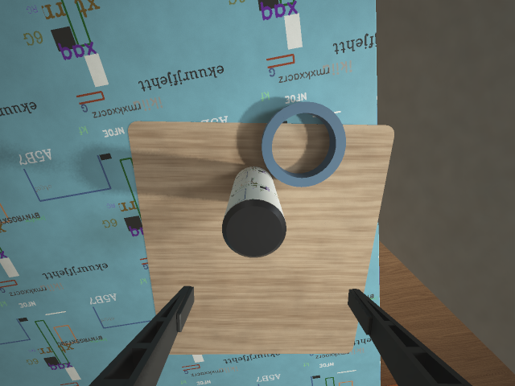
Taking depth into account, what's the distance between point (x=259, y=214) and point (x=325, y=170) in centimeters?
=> About 13.9 centimeters.
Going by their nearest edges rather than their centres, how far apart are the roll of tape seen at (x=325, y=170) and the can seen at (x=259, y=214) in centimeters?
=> About 0.4 centimeters.
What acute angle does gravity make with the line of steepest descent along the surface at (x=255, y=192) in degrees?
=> About 0 deg.
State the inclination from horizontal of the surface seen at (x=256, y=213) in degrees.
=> About 0 deg.
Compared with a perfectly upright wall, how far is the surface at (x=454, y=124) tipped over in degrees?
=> About 0 deg.
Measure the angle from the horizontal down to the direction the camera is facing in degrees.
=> About 72 deg.
